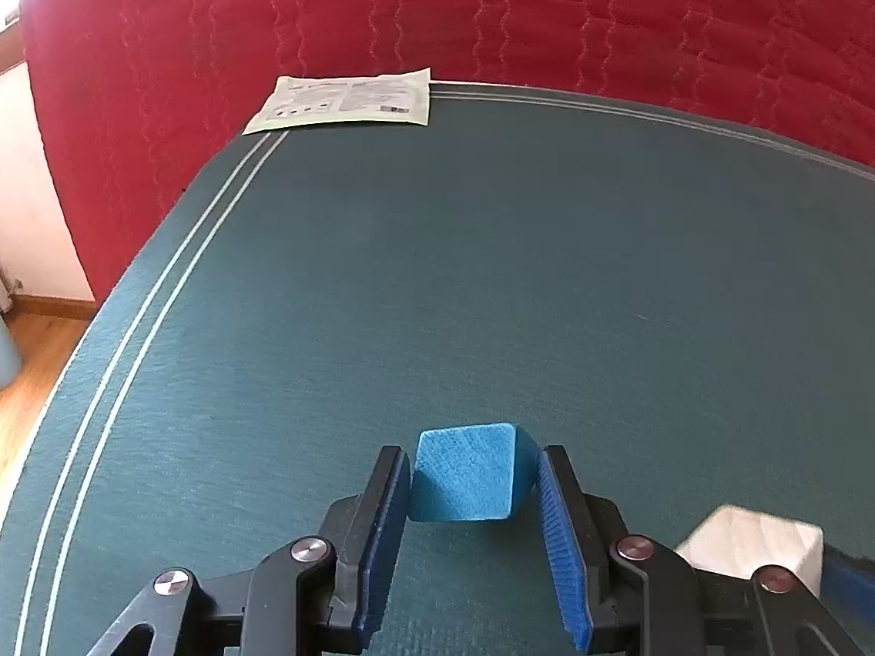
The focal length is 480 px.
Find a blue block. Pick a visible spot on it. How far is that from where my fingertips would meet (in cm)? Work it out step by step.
Where the fingertips would meet: pixel (476, 458), depth ≈ 13.1 cm
Blue block: pixel (472, 473), depth ≈ 12.1 cm
Ahead = object depth − fingertip depth = 12.1 − 13.1 = -1.0 cm
Right of the fingertips ≈ -0.1 cm
Down from the fingertips ≈ 0.2 cm
Straight-line distance = √(ahead² + right² + down²) = √((-1.0)² + (-0.1)² + 0.2²) = 1.0 cm
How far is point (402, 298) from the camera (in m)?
0.204
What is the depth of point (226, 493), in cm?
13.8
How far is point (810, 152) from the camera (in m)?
0.391
